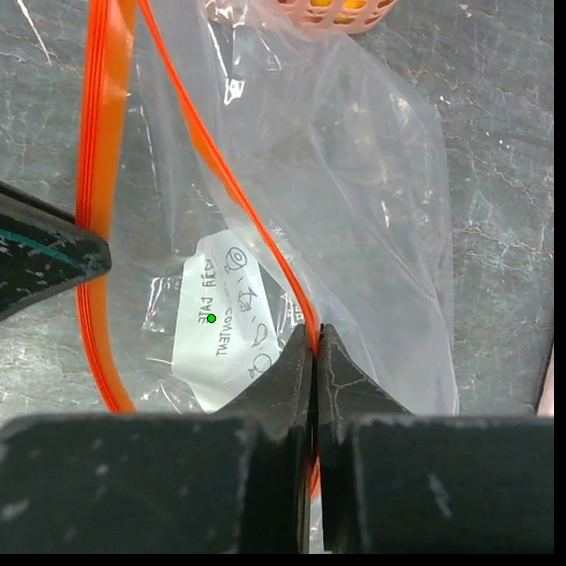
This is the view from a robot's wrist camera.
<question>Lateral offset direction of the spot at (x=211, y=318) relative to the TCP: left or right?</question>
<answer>left</answer>
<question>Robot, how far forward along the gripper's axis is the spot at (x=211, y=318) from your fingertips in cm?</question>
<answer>approximately 8.7 cm</answer>
